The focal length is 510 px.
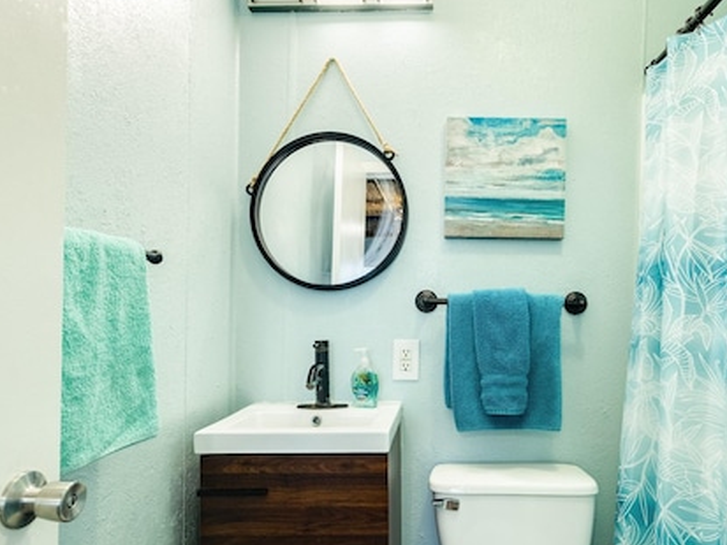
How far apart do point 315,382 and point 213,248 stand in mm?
490

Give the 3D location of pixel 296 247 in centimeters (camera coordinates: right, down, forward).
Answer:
(-20, -8, 166)

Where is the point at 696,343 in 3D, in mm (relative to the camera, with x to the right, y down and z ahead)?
(784, 167, 1090)

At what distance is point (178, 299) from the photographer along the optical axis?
53.4 inches

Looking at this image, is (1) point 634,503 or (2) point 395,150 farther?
(2) point 395,150

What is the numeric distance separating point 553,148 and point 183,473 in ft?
4.60

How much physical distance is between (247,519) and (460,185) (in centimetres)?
110

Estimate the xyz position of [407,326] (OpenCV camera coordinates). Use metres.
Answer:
(0.15, 0.17, 1.59)

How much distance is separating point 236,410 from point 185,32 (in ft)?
3.54

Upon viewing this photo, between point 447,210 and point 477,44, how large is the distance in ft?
1.74

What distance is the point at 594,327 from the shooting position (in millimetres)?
1509

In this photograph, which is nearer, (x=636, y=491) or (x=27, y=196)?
(x=27, y=196)

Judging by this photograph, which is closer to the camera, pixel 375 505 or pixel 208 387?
pixel 375 505

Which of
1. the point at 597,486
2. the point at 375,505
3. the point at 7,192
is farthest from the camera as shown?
the point at 597,486

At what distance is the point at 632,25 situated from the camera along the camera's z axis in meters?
1.54

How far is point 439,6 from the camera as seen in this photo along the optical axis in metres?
1.64

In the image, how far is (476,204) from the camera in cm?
157

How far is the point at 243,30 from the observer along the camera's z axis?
1.73 m

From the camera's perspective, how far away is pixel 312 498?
119cm

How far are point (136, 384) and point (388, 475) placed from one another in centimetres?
58

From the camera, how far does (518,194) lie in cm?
155

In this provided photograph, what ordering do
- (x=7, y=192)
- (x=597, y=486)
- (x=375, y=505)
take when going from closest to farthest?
(x=7, y=192), (x=375, y=505), (x=597, y=486)

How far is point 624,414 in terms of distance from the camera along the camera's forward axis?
138 cm
